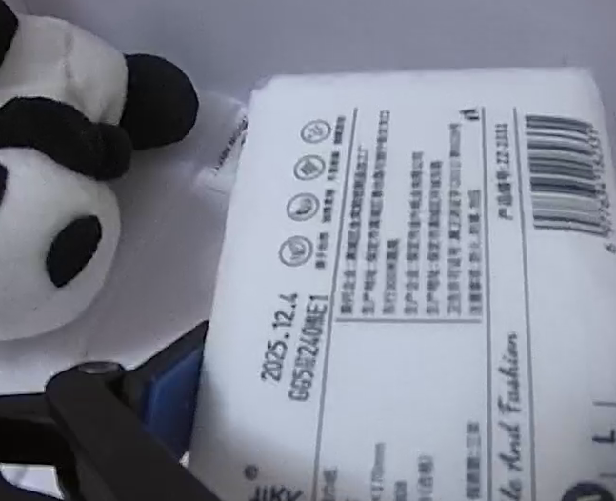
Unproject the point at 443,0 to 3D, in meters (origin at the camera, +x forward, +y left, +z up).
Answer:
(0.160, -0.031, 0.059)

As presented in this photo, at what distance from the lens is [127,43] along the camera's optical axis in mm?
231

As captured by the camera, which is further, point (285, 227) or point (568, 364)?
point (285, 227)

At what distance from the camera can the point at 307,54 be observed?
0.647 feet

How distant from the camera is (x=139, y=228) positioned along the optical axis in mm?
212

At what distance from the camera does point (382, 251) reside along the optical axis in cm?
12.2

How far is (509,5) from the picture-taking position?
0.152 meters

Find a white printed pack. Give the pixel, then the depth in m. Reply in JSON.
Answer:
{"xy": [430, 273], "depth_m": 0.119}

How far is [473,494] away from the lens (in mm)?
96

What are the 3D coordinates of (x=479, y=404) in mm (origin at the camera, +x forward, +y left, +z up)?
(104, -25, -24)

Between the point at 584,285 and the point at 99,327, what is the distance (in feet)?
0.445

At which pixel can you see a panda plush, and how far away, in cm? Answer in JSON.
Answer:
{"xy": [11, 207], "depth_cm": 15.5}

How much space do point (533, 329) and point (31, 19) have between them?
0.166m

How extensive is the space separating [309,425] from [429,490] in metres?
0.021

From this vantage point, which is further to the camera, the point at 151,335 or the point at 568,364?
the point at 151,335

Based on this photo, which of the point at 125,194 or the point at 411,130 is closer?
the point at 411,130

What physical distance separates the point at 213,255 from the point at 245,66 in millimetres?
59

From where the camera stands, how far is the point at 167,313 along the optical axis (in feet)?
0.646

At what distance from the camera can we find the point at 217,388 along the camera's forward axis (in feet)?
0.377
